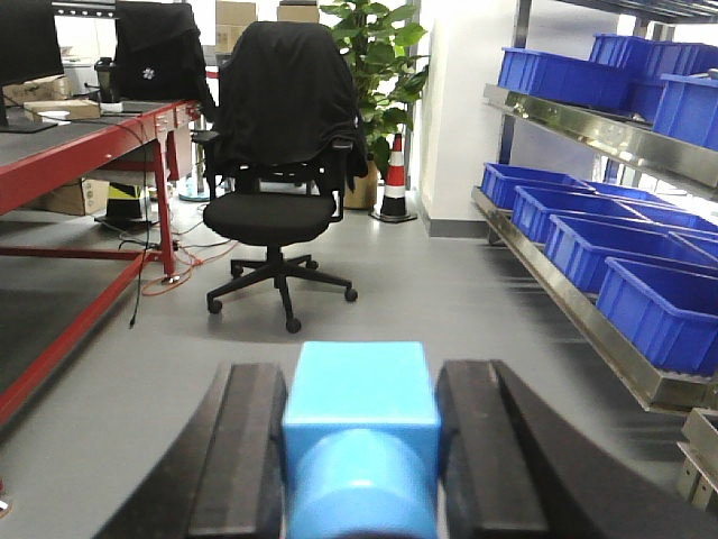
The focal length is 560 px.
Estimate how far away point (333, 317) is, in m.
2.246
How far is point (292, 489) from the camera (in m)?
0.089
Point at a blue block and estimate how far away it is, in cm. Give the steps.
Location: (360, 423)
Edges: (285, 440), (438, 440)
Size in the image = 438 - 285 = 153 px
Actual size ≈ 2.5 cm
Depth = focal length * actual size / size in the image = 560 * 2.5 / 153 = 9.2 cm
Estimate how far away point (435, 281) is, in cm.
257.6
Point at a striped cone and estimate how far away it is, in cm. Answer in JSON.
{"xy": [393, 212], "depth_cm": 334.9}
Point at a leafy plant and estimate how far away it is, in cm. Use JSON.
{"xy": [375, 34], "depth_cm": 305.0}
